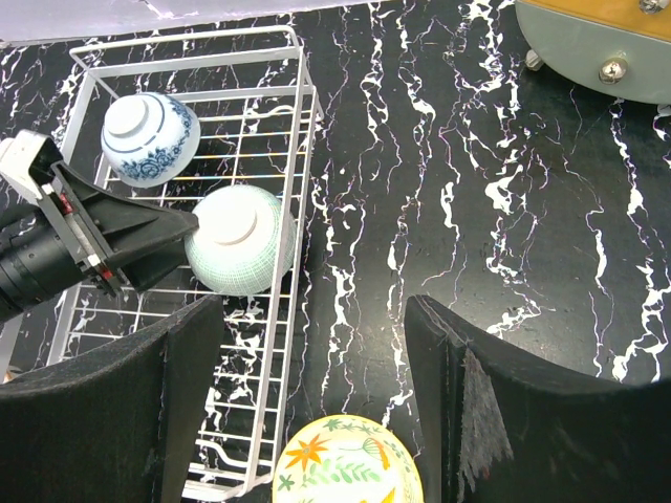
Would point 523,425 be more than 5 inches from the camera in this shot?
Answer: no
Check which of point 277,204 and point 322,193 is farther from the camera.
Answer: Point 322,193 sits farther back.
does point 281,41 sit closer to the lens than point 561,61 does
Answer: no
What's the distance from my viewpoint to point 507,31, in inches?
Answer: Looks like 19.3 inches.
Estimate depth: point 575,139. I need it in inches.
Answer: 16.9 inches, roughly.
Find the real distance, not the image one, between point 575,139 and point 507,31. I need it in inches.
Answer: roughly 6.5 inches
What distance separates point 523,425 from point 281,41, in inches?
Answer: roughly 23.7 inches
